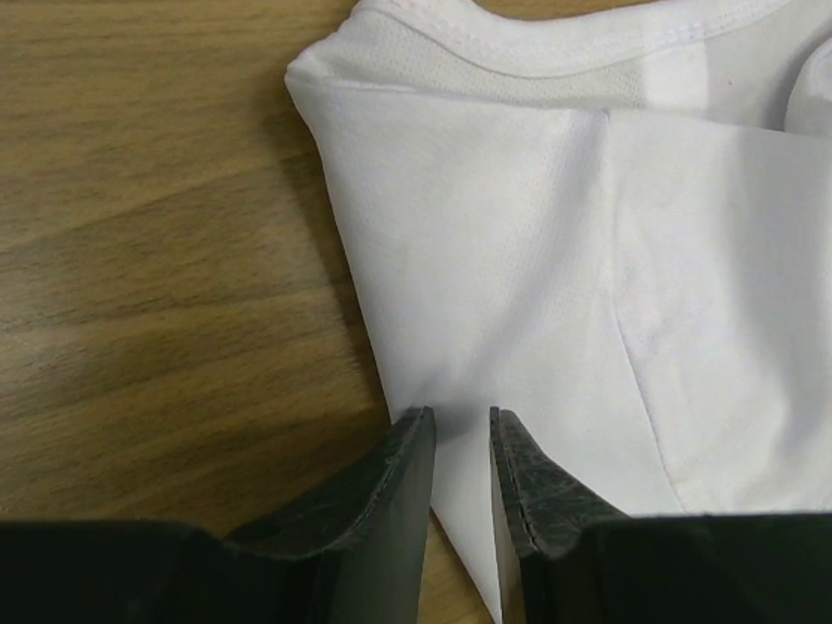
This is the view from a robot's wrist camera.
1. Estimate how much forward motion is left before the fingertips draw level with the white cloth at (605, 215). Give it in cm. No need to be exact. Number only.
5
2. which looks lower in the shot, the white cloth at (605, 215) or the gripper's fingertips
the gripper's fingertips
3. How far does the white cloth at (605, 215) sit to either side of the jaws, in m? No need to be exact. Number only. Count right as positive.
0.04
